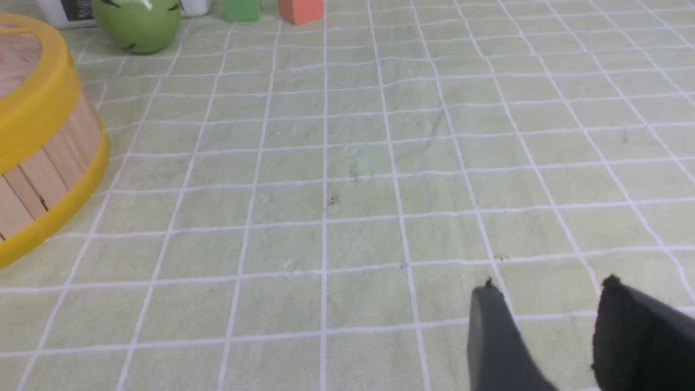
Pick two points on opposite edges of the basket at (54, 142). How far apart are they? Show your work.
Actual size ≈ 14.6 cm
Edges: (54, 29), (54, 232)
Size in pixels = 232 − 29 = 203 px
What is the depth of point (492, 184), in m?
0.336
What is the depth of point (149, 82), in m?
0.463
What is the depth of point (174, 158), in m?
0.375
